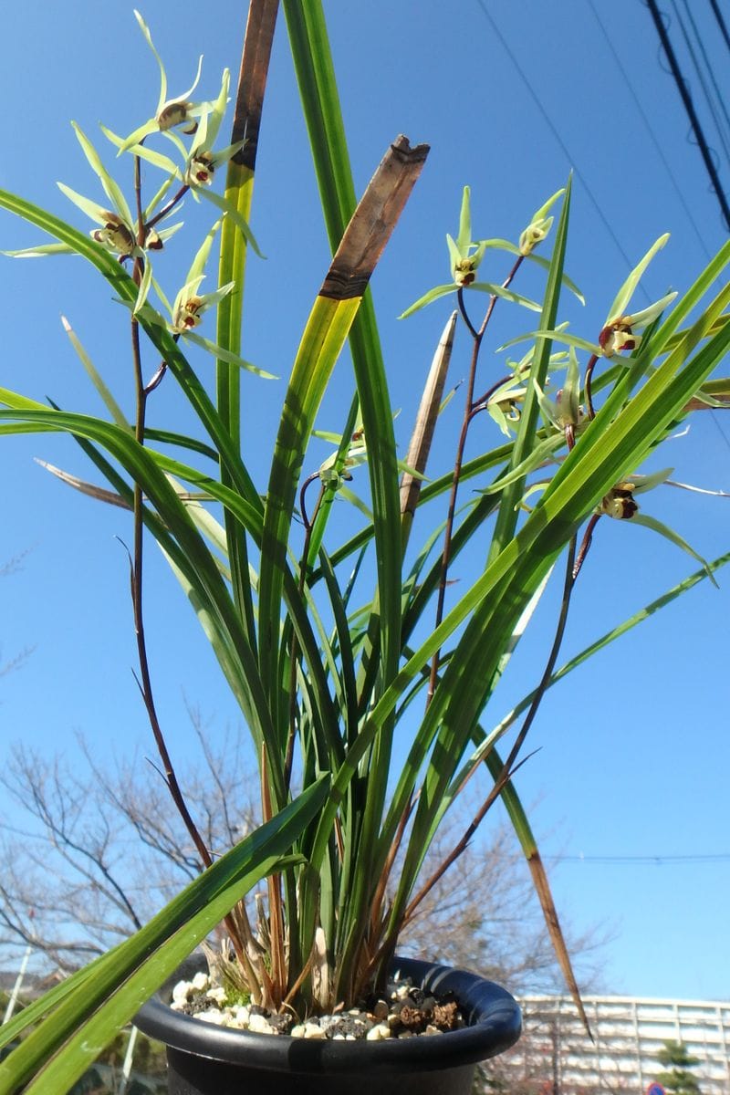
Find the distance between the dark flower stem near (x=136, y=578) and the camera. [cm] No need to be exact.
Roughly 42 centimeters.

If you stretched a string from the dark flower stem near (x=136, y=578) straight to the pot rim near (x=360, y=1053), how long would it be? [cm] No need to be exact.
Roughly 21 centimeters.

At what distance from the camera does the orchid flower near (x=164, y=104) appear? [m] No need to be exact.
Roughly 0.42 meters.

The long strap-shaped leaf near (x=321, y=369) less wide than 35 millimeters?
Yes.

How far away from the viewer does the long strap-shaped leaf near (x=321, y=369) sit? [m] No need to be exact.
Roughly 0.39 meters.

